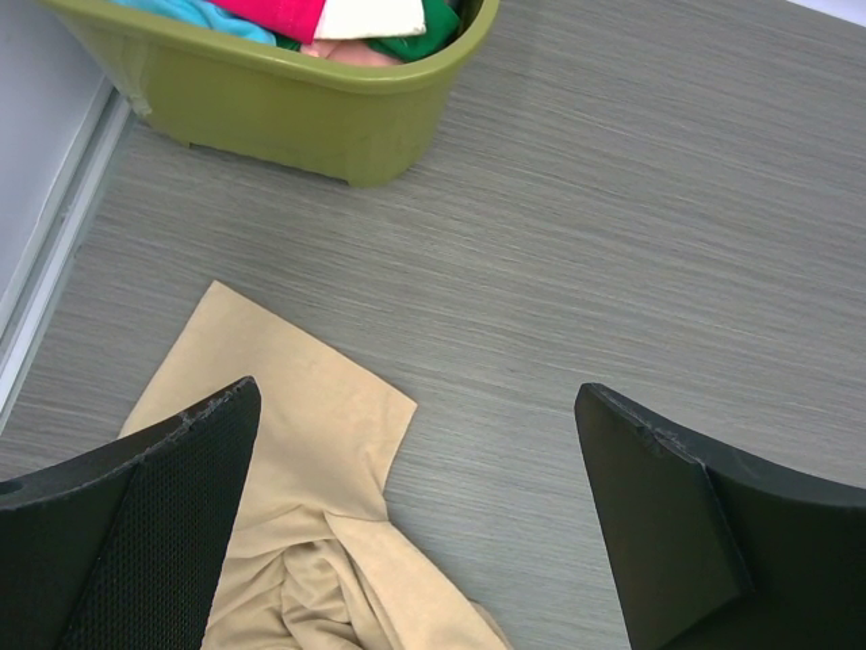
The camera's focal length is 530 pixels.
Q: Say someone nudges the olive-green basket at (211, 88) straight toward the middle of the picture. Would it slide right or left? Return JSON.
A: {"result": "right"}
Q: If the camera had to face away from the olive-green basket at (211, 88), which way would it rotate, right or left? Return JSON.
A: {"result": "right"}
